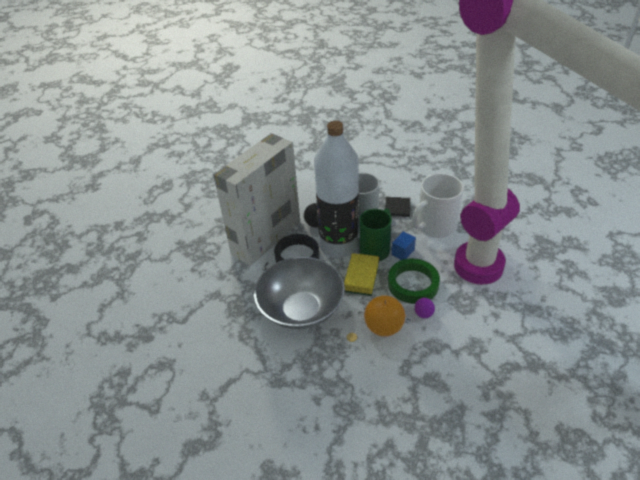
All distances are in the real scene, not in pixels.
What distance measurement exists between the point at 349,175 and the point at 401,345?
33.9cm

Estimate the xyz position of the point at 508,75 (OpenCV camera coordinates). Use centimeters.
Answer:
(30.0, -26.2, 91.8)

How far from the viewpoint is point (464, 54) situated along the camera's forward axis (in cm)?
189.8

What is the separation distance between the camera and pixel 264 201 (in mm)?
1196

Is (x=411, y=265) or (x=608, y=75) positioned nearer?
(x=608, y=75)

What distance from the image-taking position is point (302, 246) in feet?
4.234

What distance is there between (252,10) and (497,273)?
5.110ft

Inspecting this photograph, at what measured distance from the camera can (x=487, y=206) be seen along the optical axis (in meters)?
1.069

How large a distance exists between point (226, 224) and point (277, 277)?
157mm

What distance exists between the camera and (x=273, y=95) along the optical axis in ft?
5.793

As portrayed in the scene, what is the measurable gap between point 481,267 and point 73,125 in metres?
1.239

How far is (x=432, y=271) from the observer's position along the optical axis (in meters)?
1.187

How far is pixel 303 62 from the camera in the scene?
190.9 centimetres

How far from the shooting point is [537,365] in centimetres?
104.4

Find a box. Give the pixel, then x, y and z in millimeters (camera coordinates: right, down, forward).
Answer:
[259, 197], at (-123, -87, 1176)

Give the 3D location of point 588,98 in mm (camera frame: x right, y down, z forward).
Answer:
(779, -411, 1673)

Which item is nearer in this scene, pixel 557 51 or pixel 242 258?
pixel 557 51
